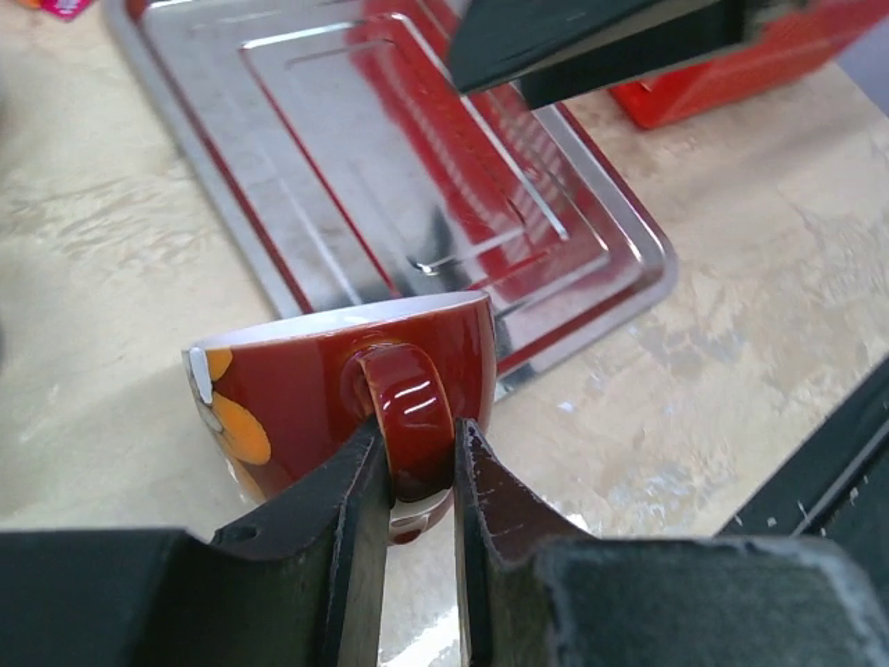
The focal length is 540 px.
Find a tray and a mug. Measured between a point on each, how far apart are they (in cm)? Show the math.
Tray: pixel (363, 184), depth ≈ 33.5 cm
Mug: pixel (285, 388), depth ≈ 14.0 cm
Offset in the image plane ≈ 10.9 cm
Depth offset = 33.5 − 14.0 = 19.5 cm
Straight-line distance = √(offset in the image plane² + depth offset²) = √(10.9² + 19.5²) = 22.3 cm
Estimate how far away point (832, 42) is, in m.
0.463
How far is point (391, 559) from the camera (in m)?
0.257
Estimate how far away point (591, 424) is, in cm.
31.6
